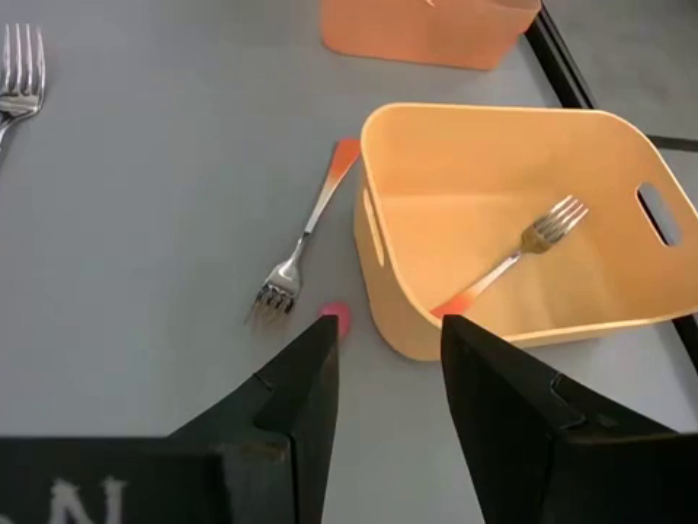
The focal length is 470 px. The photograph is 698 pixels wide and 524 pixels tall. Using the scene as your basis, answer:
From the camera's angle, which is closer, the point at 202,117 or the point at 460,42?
the point at 202,117

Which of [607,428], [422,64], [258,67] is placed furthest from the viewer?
[422,64]

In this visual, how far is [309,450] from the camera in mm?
65

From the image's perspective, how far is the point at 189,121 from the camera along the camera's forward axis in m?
0.34

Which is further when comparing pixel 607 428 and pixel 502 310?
pixel 502 310

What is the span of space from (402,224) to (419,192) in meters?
0.03

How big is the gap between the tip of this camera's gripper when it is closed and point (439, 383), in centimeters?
18.3

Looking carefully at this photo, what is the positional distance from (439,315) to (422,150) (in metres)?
0.10

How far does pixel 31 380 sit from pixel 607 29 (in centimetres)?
275.3

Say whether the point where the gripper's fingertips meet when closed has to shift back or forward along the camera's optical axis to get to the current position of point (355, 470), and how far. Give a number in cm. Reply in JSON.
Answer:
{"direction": "forward", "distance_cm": 13.7}

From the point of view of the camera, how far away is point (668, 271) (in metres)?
0.29

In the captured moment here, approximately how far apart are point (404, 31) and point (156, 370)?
32.1cm

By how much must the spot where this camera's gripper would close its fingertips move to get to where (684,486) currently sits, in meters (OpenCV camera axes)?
(0.017, 0.002, -0.067)

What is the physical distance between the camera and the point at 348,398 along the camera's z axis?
0.26 metres

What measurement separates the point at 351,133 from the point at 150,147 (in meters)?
0.14

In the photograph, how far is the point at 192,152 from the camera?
323 mm

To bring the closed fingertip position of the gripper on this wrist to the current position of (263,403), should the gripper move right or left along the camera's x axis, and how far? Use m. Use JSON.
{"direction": "left", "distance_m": 0.025}

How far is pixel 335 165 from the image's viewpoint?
0.34 metres

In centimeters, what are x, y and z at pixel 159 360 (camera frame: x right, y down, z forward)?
(-10.0, 5.2, 25.2)

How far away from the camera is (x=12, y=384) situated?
0.23 metres

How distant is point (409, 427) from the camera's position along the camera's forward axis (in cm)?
26.3

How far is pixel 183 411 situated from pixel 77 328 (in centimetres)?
7.2

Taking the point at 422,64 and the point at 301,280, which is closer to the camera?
the point at 301,280

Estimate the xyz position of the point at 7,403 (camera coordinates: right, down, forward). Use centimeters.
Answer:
(-16.2, 6.7, 22.7)

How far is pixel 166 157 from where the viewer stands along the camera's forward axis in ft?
1.04

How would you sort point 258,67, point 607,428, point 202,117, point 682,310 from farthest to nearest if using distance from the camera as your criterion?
1. point 258,67
2. point 202,117
3. point 682,310
4. point 607,428

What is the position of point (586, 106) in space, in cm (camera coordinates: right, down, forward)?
(21.5, -14.0, 42.1)
